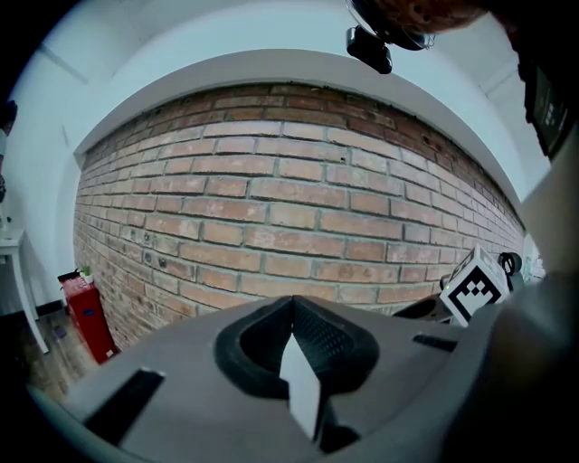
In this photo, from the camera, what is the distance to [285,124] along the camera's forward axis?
12.32 inches

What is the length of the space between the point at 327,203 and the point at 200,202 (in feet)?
1.041

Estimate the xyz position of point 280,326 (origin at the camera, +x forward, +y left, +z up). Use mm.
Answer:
(90, 7, -72)

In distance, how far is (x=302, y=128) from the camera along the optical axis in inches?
12.30

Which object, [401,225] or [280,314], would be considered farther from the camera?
[401,225]

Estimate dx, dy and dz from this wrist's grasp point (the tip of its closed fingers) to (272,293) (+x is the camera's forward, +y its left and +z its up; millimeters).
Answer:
(195, 50, -96)

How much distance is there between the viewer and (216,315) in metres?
0.072

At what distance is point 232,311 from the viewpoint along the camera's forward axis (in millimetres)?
79

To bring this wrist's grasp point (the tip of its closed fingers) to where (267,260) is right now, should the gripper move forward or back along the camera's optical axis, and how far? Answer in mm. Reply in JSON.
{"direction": "forward", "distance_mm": 197}

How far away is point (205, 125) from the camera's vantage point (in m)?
0.316

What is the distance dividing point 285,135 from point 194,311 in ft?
1.777

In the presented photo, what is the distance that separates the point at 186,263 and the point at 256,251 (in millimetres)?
202

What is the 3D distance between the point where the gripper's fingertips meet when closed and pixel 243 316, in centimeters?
5.2

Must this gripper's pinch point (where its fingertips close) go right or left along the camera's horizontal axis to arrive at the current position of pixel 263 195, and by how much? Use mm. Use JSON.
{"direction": "left", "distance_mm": 70}

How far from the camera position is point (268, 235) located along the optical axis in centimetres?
30.8

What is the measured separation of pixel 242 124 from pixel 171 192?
282mm

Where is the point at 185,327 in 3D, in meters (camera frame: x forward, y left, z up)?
(0.052, 0.055, -0.051)

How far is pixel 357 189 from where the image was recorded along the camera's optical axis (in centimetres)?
30.9

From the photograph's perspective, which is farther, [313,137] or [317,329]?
[313,137]

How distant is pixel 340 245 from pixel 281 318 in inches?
9.83

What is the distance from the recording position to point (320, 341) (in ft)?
0.239

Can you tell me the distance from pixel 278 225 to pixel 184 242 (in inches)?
10.20

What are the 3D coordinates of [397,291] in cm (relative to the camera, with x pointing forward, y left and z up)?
(30.2, -29.6, -16.9)

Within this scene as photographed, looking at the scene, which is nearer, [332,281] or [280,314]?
[280,314]

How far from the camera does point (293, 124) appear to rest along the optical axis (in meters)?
0.313
